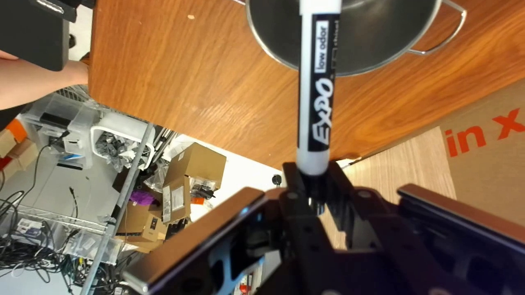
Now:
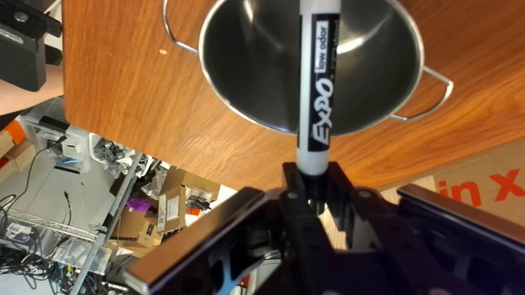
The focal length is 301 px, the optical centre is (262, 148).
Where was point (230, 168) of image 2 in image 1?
[247, 136]
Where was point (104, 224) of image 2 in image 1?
[112, 215]
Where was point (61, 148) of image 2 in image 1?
[63, 145]
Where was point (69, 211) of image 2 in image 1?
[75, 207]
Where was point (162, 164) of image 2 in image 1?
[164, 157]
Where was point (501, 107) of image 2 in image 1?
[502, 50]
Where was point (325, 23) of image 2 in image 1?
moved
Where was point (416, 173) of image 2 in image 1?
[423, 126]
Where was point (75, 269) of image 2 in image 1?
[87, 261]
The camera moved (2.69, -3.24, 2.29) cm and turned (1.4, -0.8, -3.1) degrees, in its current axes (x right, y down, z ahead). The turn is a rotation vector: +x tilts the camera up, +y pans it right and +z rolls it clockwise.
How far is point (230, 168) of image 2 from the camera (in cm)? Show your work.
Same point in image 1: (247, 136)
Lens distortion: small
With the camera's turn undone = (247, 136) rotated by (-1.4, 0.8, 3.1) degrees = (252, 143)
Parallax in y = 143 - 168 = -25 px
Pixels from centre = 143 - 148 = -5 px
Depth = (focal length × move down - pixels from centre × move ahead) / parallax = (301 × (-3.24) - (-5) × 2.29) / (-25) = (-975.24 - (-11.45)) / (-25) = -963.79 / (-25) = 38.6 cm
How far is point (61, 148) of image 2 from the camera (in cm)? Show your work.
Same point in image 1: (63, 145)
Lens distortion: small
With the camera's turn undone = (63, 145) rotated by (-1.4, 0.8, 3.1) degrees = (69, 142)
Parallax in x = 69 - 61 = 8 px, too small to triangulate
Depth by eye ≈ 150.0 cm
